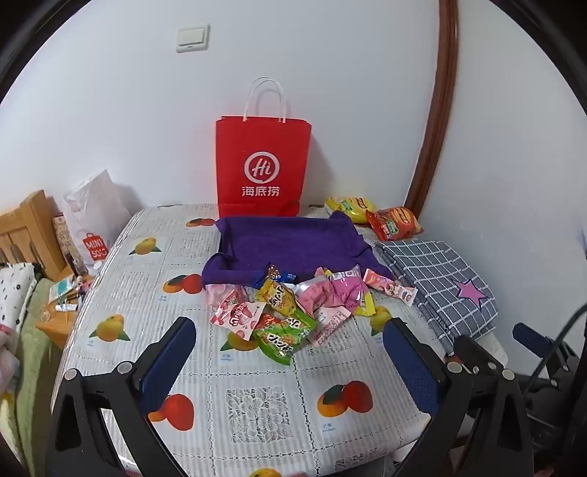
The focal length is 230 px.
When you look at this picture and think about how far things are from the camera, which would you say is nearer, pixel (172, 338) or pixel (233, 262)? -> pixel (172, 338)
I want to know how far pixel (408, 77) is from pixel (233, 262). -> about 78.1cm
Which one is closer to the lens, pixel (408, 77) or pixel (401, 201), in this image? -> pixel (408, 77)
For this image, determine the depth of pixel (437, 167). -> about 65.1cm
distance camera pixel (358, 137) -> about 62.3cm
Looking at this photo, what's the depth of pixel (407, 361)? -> about 8.0cm
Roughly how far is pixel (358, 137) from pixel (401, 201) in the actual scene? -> about 33.2cm
